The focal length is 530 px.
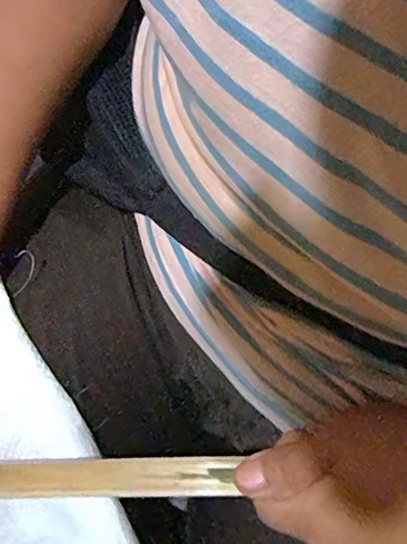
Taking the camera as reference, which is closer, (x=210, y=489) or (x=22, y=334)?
(x=210, y=489)

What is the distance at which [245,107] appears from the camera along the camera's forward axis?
0.196 metres

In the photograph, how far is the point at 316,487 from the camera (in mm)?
263

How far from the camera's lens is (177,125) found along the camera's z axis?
0.253 metres

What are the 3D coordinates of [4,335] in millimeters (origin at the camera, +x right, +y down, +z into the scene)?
(-126, 39, 334)

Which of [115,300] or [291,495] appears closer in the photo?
[291,495]

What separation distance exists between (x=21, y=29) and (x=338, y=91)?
7.58 inches

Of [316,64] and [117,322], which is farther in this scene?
[117,322]

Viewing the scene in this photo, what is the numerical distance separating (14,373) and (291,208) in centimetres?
21.3

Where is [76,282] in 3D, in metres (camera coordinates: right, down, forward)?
(-0.084, 0.006, 0.346)

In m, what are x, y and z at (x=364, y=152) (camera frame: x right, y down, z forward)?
(0.055, -0.041, 0.182)

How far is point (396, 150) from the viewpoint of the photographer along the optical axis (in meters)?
0.177

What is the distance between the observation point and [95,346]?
34.8cm

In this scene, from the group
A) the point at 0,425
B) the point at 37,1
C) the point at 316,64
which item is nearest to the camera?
the point at 316,64

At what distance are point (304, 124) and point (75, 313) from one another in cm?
21.5

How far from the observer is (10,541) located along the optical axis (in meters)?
0.340

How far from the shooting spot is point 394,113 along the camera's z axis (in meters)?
0.169

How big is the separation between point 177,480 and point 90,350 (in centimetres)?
9.6

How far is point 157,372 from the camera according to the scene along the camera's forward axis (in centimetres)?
35.0

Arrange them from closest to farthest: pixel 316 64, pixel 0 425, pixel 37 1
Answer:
pixel 316 64, pixel 37 1, pixel 0 425

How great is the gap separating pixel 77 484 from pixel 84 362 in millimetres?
72

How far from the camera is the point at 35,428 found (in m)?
0.331

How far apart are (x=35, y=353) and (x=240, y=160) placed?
194 mm
